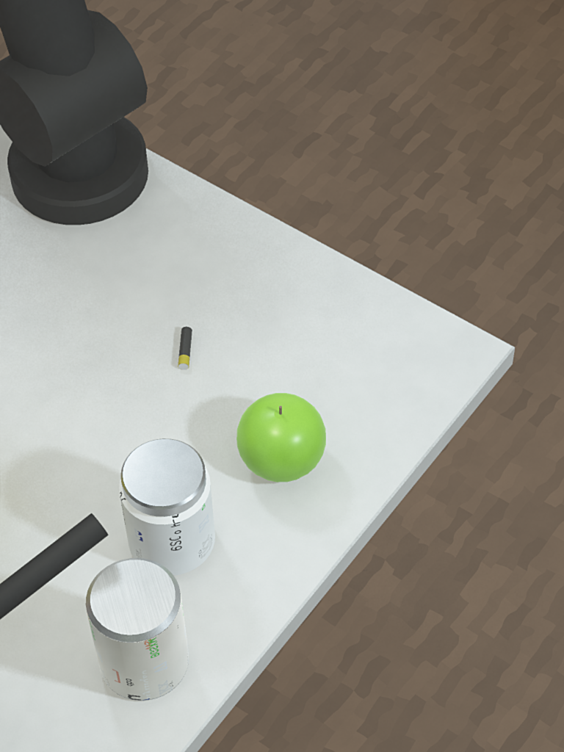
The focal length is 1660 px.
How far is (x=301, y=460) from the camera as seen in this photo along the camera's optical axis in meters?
1.44

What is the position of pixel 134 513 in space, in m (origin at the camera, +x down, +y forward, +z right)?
(0.112, 1.358, -0.121)

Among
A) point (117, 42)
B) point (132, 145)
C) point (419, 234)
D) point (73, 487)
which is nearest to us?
point (73, 487)

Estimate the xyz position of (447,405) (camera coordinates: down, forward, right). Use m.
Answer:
(0.027, 1.528, 0.152)

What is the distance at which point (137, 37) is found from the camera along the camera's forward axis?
2.71 m

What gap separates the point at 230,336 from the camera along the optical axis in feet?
5.18

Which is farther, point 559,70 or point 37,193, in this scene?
point 559,70

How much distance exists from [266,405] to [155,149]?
1.19 metres

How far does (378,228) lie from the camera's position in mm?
2458

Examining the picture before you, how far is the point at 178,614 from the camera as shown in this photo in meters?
1.29

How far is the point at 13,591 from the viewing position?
4.177 feet

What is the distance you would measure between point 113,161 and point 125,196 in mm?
39

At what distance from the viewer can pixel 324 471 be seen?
1.49 meters

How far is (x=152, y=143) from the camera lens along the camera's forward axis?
2569mm

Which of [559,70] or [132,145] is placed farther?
[559,70]

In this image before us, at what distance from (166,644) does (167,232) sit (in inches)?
19.97

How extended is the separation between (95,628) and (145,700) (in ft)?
0.35
